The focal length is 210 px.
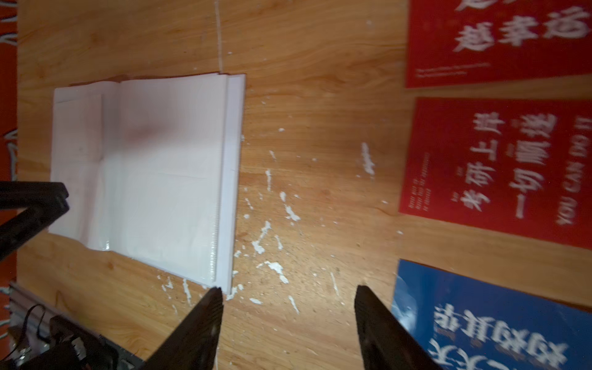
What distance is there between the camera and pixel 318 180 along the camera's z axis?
207mm

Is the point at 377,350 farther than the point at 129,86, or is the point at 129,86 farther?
the point at 129,86

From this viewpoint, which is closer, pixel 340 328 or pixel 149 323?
pixel 340 328

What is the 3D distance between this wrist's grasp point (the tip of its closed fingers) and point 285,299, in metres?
0.143

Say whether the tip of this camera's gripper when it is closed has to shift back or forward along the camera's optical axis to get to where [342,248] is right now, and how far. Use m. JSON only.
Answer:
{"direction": "forward", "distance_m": 0.103}

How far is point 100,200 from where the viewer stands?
326 mm

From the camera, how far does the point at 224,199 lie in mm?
247

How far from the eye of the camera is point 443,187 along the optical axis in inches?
6.61

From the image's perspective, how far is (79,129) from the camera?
34.0cm

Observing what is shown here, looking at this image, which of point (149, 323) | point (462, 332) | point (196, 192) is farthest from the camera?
point (149, 323)

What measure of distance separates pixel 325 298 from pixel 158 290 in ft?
0.792

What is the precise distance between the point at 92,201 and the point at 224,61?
30.1 cm

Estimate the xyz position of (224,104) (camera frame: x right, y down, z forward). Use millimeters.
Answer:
(-77, -84, 244)

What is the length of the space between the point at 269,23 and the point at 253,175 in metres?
0.155

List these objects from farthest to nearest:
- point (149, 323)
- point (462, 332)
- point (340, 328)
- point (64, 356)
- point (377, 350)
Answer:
point (64, 356) → point (149, 323) → point (340, 328) → point (462, 332) → point (377, 350)

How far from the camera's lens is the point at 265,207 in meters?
0.229

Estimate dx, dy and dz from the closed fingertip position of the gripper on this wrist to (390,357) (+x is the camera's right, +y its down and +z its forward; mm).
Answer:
(32, 3, -28)

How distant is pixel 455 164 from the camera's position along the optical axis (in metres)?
0.165

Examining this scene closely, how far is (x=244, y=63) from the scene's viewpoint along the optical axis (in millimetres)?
237

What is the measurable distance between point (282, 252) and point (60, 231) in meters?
0.438

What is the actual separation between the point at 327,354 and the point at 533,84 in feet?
0.882

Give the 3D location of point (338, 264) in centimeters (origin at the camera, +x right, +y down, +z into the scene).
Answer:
(4.7, 7.5, 20.0)

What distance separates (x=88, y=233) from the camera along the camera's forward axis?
0.341m

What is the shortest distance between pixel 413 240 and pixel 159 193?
307mm

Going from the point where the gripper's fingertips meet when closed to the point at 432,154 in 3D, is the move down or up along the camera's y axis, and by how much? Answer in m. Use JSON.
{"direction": "up", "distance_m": 0.071}

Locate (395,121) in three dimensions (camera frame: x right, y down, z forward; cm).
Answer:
(9.2, -4.9, 18.1)

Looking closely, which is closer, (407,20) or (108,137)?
(407,20)
